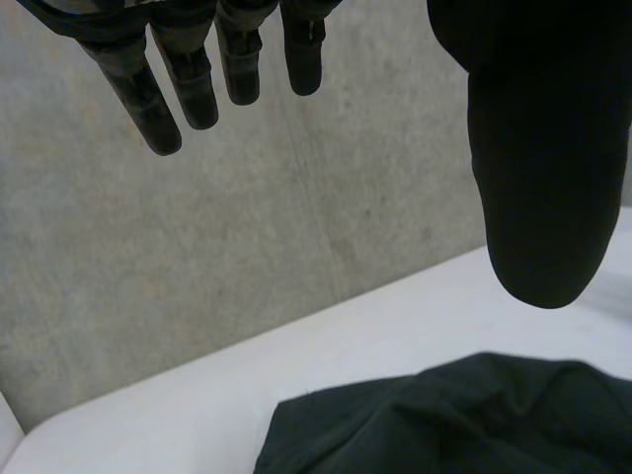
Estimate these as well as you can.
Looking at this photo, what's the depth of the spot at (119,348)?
65.0 cm.
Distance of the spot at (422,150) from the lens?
75.6 cm.
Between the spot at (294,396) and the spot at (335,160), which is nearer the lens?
It's the spot at (294,396).
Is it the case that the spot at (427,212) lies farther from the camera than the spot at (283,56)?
yep
